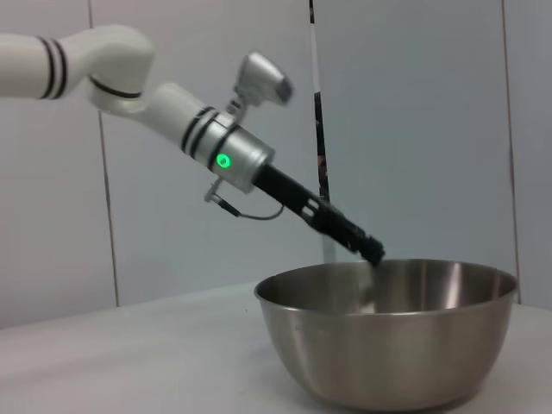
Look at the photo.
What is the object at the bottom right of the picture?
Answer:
A metal bowl
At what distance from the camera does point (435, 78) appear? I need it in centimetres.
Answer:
76.6
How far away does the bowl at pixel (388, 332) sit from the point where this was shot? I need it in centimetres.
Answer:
35.4
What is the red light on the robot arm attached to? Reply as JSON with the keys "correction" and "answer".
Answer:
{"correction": "The light is green, not red.", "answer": "It is on the white part of the arm, near where the black section begins."}
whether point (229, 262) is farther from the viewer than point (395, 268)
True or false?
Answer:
True.
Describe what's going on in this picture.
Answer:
A white robot arm with dark bands reaches in from the left, with its black end pointing down towards a metal bowl. The bowl sits on a white surface, and pale panels stand behind it. Part of the arm looks blurry.
